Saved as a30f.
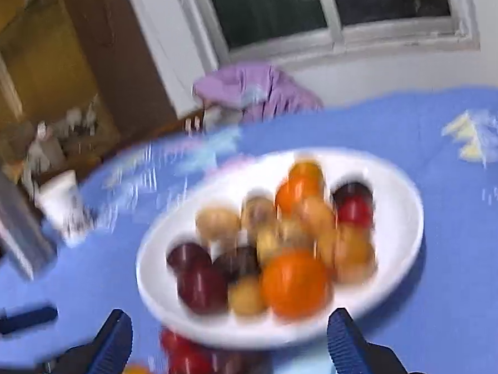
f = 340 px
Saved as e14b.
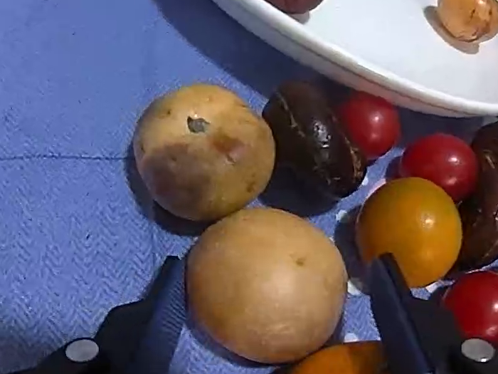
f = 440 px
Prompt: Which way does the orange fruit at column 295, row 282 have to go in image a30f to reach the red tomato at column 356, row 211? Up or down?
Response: up

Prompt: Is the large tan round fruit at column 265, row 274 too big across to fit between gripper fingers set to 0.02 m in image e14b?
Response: Yes.

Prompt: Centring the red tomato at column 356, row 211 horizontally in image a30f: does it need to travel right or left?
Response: left

